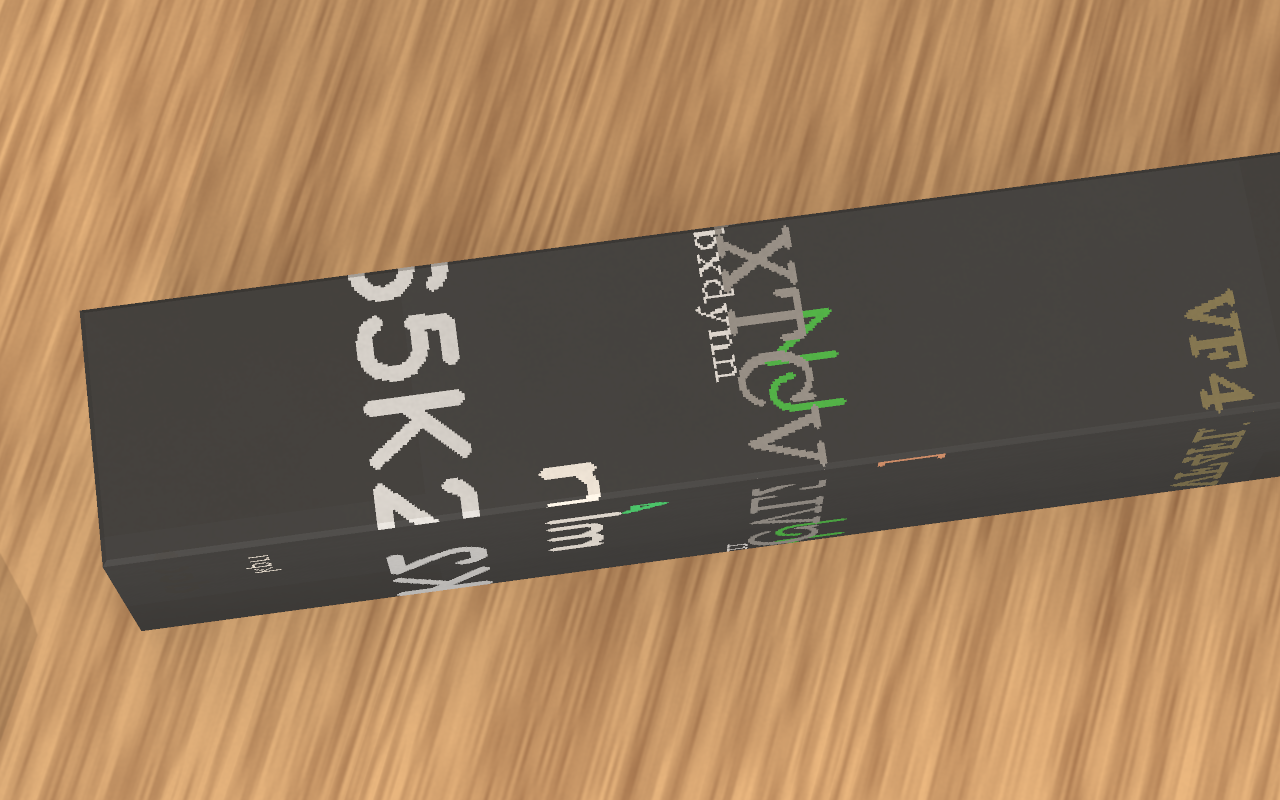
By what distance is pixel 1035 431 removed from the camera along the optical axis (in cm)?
50.5

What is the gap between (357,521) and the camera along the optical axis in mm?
501

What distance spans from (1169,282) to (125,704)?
0.594 ft

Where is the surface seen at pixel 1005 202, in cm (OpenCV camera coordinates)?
(5.8, -3.1, 51.7)

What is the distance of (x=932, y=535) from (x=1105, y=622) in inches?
1.24

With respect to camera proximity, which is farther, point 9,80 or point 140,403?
point 9,80

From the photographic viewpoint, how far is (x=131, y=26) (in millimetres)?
572

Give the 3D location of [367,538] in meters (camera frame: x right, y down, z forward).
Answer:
(-0.042, 0.021, 0.505)

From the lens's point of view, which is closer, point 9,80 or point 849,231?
point 849,231

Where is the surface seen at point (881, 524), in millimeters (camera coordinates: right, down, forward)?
(40, 20, 538)

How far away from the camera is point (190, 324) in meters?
0.511

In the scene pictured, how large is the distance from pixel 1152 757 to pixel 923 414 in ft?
0.236

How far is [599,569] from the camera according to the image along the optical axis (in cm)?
54.0

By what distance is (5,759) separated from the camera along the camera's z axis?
53.1 cm

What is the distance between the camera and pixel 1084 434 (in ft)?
1.658

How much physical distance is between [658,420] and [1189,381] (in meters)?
0.082

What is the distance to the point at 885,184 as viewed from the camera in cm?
56.2

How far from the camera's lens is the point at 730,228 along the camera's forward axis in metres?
0.516

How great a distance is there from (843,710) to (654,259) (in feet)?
0.265

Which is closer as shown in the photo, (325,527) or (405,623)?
(325,527)

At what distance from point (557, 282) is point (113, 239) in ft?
0.296
